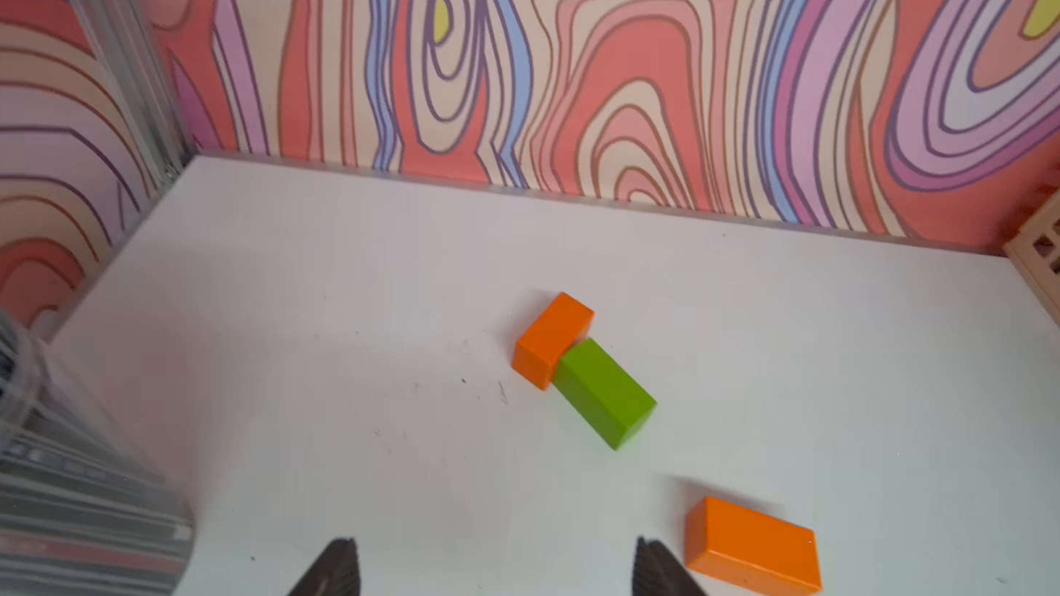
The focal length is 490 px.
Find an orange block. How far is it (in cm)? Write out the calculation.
Pixel: (753, 548)
Opposite edges: (742, 587), (767, 515)
Size in pixels = √((767 - 742)² + (587 - 515)²) = 76 px
Real size ≈ 3.9 cm
Distance = focal length × real size / size in pixels = 490 × 3.9 / 76 = 25.1 cm
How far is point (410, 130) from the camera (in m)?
0.481
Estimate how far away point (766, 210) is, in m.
0.521
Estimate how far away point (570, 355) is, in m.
0.325
